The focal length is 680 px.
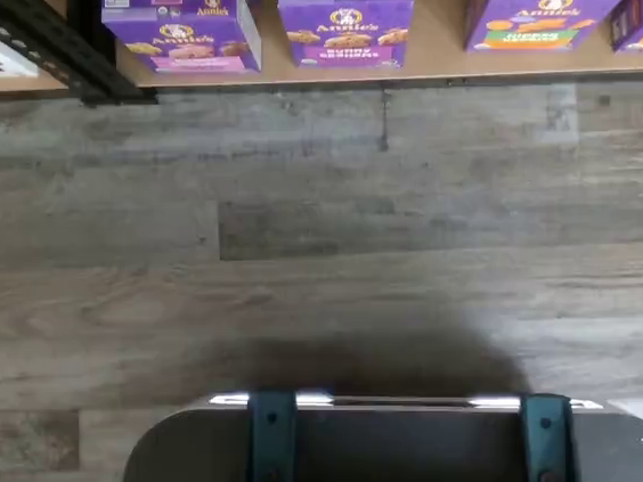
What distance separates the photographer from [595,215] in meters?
0.931

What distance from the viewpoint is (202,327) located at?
3.131 feet

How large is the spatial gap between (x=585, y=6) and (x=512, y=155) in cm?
24.7

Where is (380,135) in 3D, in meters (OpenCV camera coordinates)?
(0.082, -0.148, 0.960)

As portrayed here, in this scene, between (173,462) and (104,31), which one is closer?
(173,462)

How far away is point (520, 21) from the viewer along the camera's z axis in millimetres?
780

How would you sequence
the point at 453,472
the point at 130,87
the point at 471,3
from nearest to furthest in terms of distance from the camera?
1. the point at 453,472
2. the point at 471,3
3. the point at 130,87

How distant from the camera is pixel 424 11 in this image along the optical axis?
0.906m

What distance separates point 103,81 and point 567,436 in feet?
2.254

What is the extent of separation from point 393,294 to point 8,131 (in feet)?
1.940

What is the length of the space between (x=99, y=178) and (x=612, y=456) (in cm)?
74.0

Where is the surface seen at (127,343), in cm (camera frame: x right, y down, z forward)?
(-26.8, 14.2, 96.0)

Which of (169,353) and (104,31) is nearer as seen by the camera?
(104,31)

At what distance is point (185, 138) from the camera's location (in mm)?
979

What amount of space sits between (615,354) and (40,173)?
32.67 inches

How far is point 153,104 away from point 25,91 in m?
0.184

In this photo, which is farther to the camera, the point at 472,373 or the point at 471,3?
the point at 472,373

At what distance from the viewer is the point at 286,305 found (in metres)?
0.948

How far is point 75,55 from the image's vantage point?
0.787 meters

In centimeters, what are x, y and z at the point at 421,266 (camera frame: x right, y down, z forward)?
(13.7, 3.4, 93.9)

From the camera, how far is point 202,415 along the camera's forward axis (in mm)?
612

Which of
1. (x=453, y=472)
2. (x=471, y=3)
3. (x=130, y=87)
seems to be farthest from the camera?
(x=130, y=87)

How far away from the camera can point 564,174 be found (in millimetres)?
938
